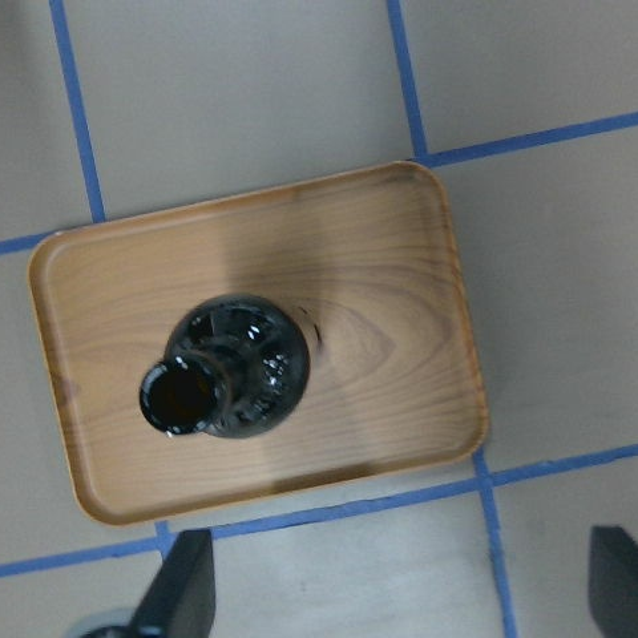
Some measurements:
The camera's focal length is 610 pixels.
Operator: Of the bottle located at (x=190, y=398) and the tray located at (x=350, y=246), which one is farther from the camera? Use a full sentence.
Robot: Between the tray located at (x=350, y=246) and the bottle located at (x=190, y=398), the one lying at greater depth is the tray.
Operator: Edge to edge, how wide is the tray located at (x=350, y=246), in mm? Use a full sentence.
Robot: The span of the tray located at (x=350, y=246) from edge to edge is 221 mm.
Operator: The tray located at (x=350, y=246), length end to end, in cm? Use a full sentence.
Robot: From one end to the other, the tray located at (x=350, y=246) is roughly 31.2 cm.
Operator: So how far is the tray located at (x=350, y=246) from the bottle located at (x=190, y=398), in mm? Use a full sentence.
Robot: The actual distance between the tray located at (x=350, y=246) and the bottle located at (x=190, y=398) is close to 242 mm.
